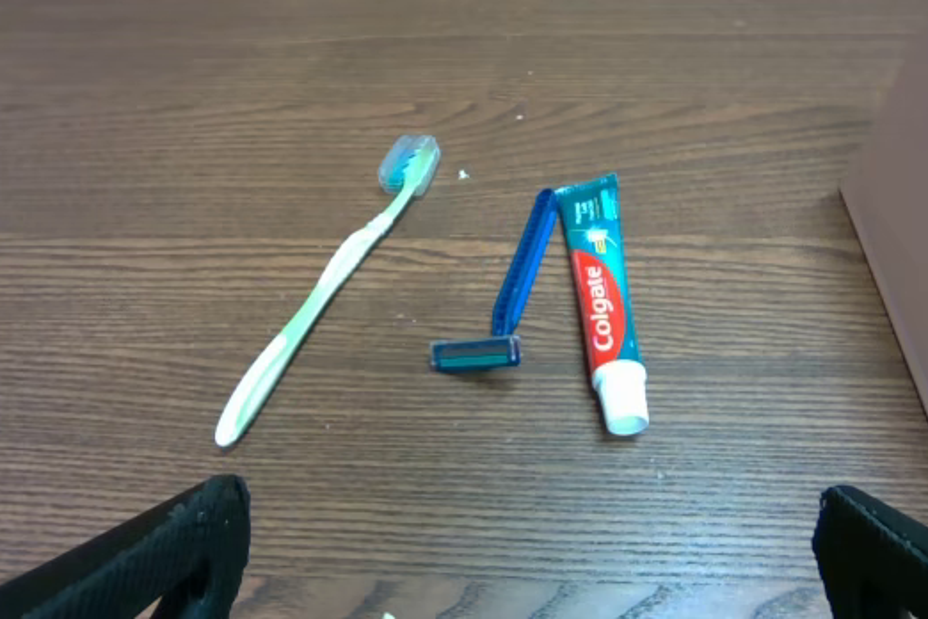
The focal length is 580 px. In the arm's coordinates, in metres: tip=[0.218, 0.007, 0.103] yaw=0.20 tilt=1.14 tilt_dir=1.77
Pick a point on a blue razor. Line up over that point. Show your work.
Blue razor: pixel (514, 289)
Where the gripper would land: below the image
Gap right in the image: about -0.011 m
Gap up in the image: about 0.139 m
Image right, in the arm's axes = (cos(yaw), sin(yaw)) = (cos(0.20), sin(0.20)) = (0.980, 0.199)
Image up, in the arm's axes = (-sin(yaw), cos(yaw)) = (-0.199, 0.980)
Move = gap right * image right + gap up * image up = -0.011 * (0.980, 0.199) + 0.139 * (-0.199, 0.980) = (-0.038, 0.134) m
New position = tip + move = (0.218, 0.007) + (-0.038, 0.134) = (0.180, 0.141) m
Length of the move = sqrt((-0.038)^2 + 0.134^2) = 0.139 m
Lined up before moving (within 0.02 m)? 0.139 >= 0.02, so no
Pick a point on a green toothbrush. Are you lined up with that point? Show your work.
Green toothbrush: pixel (317, 301)
Where the gripper would land: below the image
Gap right in the image: about -0.101 m
Gap up in the image: about 0.134 m
Image right, in the arm's axes = (cos(yaw), sin(yaw)) = (cos(0.20), sin(0.20)) = (0.980, 0.199)
Image up, in the arm's axes = (-sin(yaw), cos(yaw)) = (-0.199, 0.980)
Move = gap right * image right + gap up * image up = -0.101 * (0.980, 0.199) + 0.134 * (-0.199, 0.980) = (-0.126, 0.111) m
New position = tip + move = (0.218, 0.007) + (-0.126, 0.111) = (0.092, 0.118) m
Length of the move = sqrt((-0.126)^2 + 0.111^2) = 0.168 m
Lined up (within 0.02 m)? 0.168 >= 0.02, so no
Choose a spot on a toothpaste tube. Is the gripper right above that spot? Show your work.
Toothpaste tube: pixel (601, 299)
Where the gripper would land: below the image
Gap right in the image: about 0.028 m
Gap up in the image: about 0.124 m
Image right, in the arm's axes = (cos(yaw), sin(yaw)) = (cos(0.20), sin(0.20)) = (0.980, 0.199)
Image up, in the arm's axes = (-sin(yaw), cos(yaw)) = (-0.199, 0.980)
Move = gap right * image right + gap up * image up = 0.028 * (0.980, 0.199) + 0.124 * (-0.199, 0.980) = (0.003, 0.127) m
New position = tip + move = (0.218, 0.007) + (0.003, 0.127) = (0.221, 0.134) m
Length of the move = sqrt(0.003^2 + 0.127^2) = 0.127 m
Lined up (within 0.02 m)? 0.127 >= 0.02, so no
